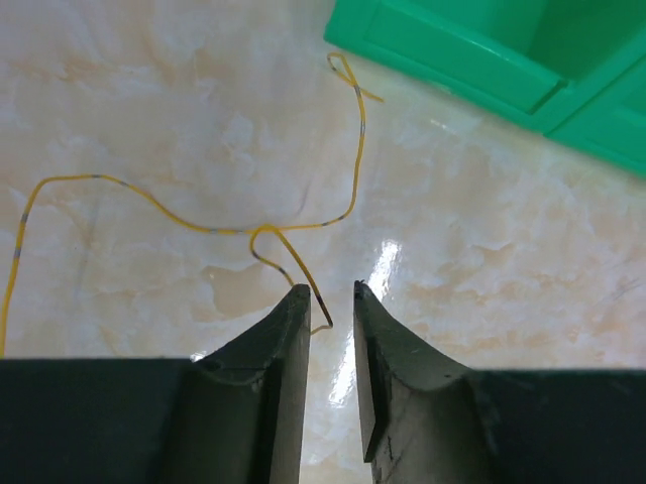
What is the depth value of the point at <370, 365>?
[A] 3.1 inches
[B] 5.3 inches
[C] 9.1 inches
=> [A] 3.1 inches
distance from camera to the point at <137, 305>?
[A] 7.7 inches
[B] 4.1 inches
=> [A] 7.7 inches
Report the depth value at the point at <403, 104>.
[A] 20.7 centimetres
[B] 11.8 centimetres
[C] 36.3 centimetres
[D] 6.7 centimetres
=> [A] 20.7 centimetres
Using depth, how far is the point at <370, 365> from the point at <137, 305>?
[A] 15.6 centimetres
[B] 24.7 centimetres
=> [A] 15.6 centimetres
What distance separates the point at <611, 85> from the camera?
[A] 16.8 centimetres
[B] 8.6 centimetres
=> [A] 16.8 centimetres
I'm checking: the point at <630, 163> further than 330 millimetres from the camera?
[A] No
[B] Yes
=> [A] No
